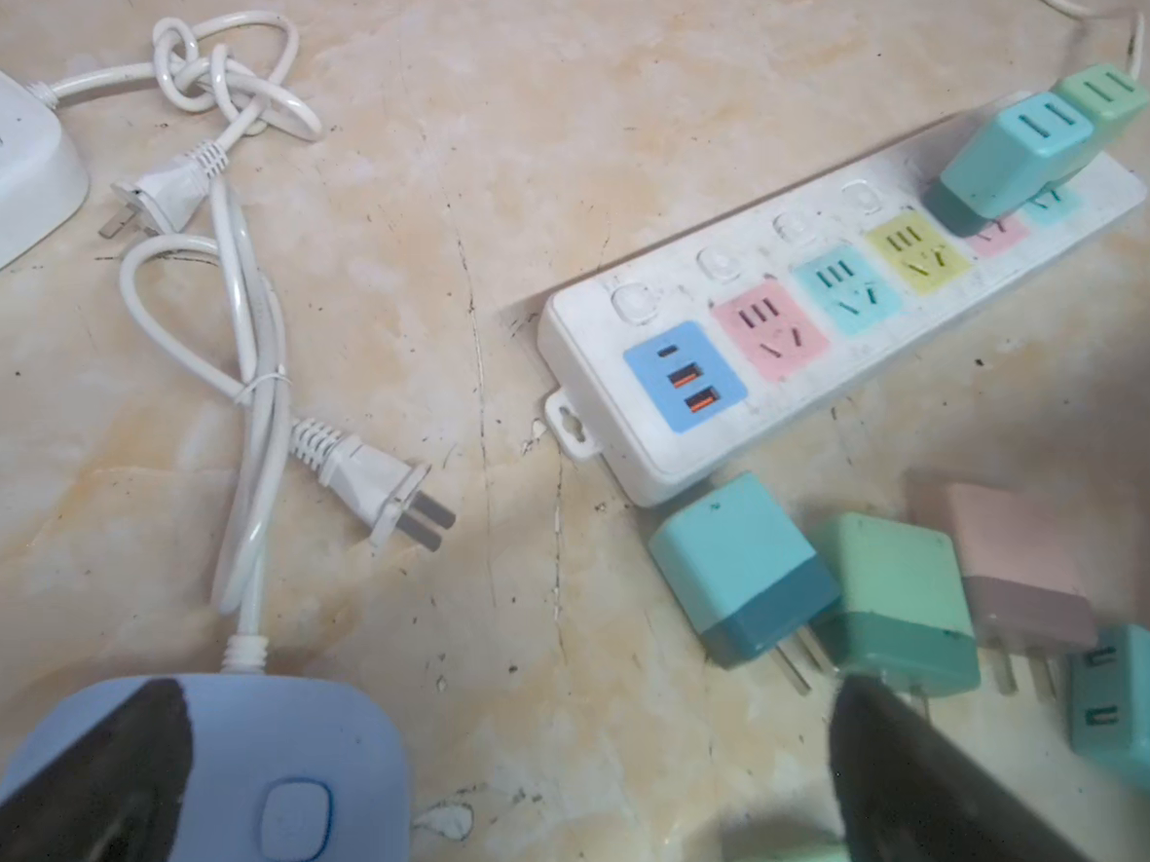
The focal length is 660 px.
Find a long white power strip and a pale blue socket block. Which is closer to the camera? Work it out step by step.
Long white power strip: at (823, 343), depth ~ 24.6 cm
Pale blue socket block: at (268, 801), depth ~ 15.6 cm
Depths: 15.6 < 24.6
Closer to the camera: pale blue socket block
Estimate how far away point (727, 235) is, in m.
0.27
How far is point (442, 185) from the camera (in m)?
0.31
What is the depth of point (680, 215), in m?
0.31
